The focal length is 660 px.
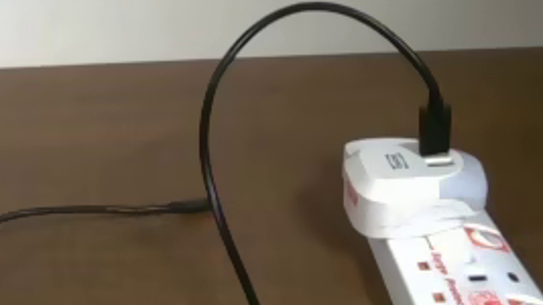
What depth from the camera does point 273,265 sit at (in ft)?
1.240

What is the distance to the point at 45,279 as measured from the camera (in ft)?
1.164

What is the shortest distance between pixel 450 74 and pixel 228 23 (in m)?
0.201

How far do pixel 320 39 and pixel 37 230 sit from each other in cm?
34.3

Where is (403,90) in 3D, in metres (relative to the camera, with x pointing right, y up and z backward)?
(0.108, 0.052, -0.579)

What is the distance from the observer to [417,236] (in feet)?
1.180

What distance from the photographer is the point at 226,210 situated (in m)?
0.419

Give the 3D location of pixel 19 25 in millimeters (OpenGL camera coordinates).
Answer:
(-231, 117, -577)

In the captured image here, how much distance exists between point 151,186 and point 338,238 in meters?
0.127

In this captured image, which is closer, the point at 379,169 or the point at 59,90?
the point at 379,169

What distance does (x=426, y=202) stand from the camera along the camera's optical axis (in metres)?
0.356

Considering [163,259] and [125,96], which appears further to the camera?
[125,96]

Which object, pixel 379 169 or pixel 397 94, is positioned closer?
pixel 379 169

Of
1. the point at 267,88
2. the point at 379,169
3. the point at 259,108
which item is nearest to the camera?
the point at 379,169

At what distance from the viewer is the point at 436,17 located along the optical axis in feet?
2.091

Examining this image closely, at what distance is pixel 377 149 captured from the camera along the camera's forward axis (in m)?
0.376

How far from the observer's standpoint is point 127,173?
1.479 feet

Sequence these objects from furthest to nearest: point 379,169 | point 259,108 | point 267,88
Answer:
point 267,88 > point 259,108 > point 379,169

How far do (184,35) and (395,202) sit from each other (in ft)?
1.056

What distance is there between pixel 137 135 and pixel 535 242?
27.5 centimetres

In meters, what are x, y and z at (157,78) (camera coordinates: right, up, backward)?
(-0.103, 0.067, -0.585)

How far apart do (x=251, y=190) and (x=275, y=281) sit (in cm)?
8.9

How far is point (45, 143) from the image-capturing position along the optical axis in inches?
18.85
